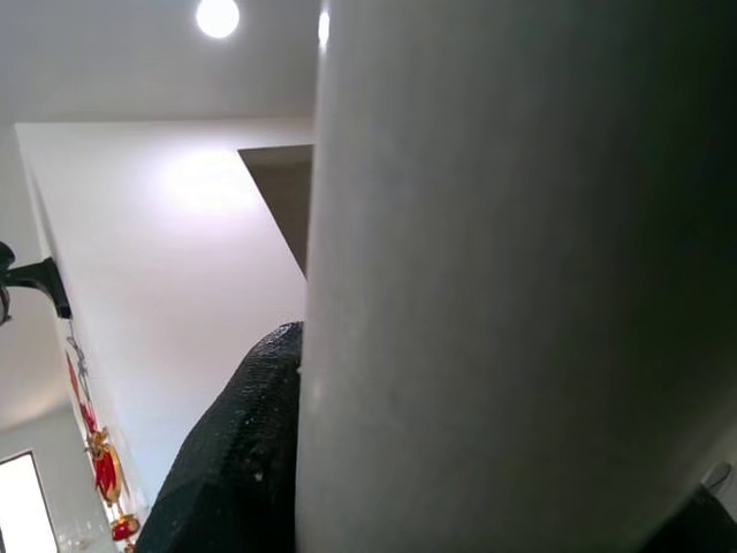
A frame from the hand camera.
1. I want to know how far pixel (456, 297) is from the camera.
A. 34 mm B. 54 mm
B. 54 mm
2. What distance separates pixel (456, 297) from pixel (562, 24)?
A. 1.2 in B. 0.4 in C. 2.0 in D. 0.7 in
A. 1.2 in
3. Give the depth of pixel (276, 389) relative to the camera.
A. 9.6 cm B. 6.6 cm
B. 6.6 cm
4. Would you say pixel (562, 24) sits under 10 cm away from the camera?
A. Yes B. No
A. Yes
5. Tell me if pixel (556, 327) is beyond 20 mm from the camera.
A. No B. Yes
B. Yes
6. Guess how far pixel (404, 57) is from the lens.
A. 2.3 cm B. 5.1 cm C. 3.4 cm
B. 5.1 cm
